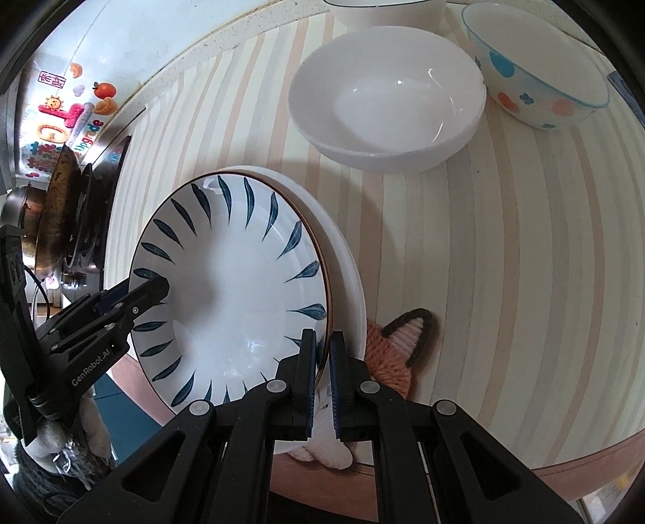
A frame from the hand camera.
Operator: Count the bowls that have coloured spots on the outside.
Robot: There is one bowl with coloured spots.
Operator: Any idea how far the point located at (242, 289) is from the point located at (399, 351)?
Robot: ~108mm
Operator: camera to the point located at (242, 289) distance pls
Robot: ~156mm
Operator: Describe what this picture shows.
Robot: A robot gripper reaches over a round, striped table holding stacked plates, white bowls and an orange-eared animal-shaped item, with a stove in the background.
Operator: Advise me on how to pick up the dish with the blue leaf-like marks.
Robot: Grip its rim gently and keep it level.
